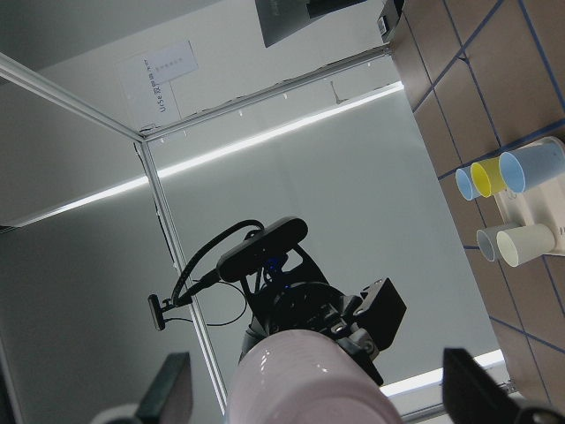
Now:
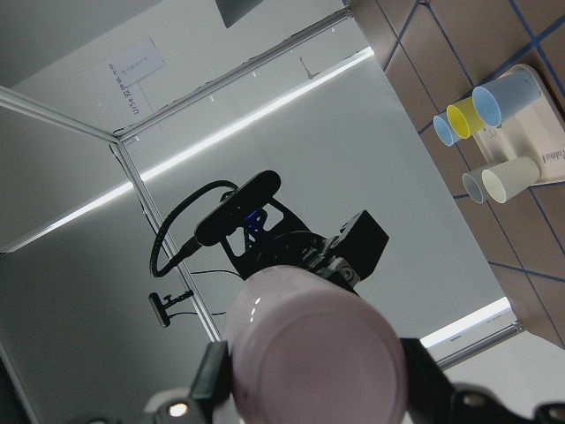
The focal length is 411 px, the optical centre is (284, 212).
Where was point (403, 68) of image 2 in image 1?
[432, 114]
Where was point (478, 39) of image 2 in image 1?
[513, 104]
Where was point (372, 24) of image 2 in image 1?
[409, 65]
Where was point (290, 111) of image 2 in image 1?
[313, 132]
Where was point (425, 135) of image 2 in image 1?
[444, 182]
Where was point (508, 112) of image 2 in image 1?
[533, 182]
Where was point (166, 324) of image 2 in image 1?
[161, 328]
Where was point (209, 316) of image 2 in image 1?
[204, 326]
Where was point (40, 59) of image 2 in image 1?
[78, 45]
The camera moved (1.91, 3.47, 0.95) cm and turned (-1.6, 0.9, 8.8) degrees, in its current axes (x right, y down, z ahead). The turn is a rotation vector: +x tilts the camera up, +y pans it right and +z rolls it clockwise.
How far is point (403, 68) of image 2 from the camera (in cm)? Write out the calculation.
Same point in image 1: (432, 114)
Lens distortion: small
With the camera's turn undone = (432, 114) rotated by (1.6, -0.9, -8.8) degrees = (408, 81)
Parallax in y = 81 − 68 = 13 px
Pixels from centre = 81 − 212 = -131 px
Depth = (focal length × move down − pixels from centre × move ahead) / parallax = (411 × 3.47 − (-131) × 0.95) / 13 = (1426.17 − (-124.45)) / 13 = 1550.62 / 13 = 119.3 cm
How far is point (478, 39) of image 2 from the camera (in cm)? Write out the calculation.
Same point in image 1: (513, 104)
Lens distortion: small
With the camera's turn undone = (513, 104) rotated by (1.6, -0.9, -8.8) degrees = (487, 59)
Parallax in y = 59 − 39 = 20 px
Pixels from centre = 59 − 212 = -153 px
Depth = (focal length × move down − pixels from centre × move ahead) / parallax = (411 × 3.47 − (-153) × 0.95) / 20 = (1426.17 − (-145.35)) / 20 = 1571.52 / 20 = 78.6 cm
